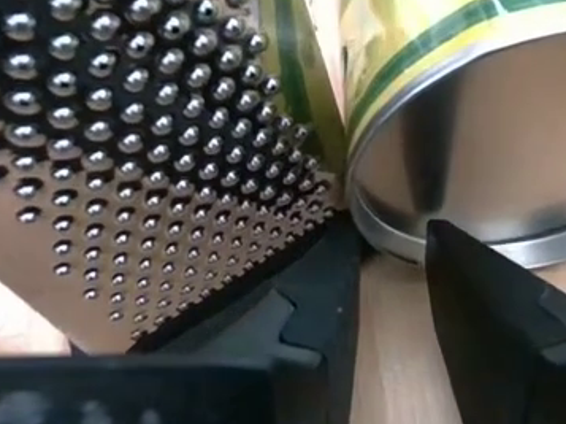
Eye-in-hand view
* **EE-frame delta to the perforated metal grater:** 2 inches to the left, then 1 inch up, then 1 inch back
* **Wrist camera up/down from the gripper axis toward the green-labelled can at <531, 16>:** up
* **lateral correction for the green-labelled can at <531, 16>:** right
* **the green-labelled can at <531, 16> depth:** 3 inches
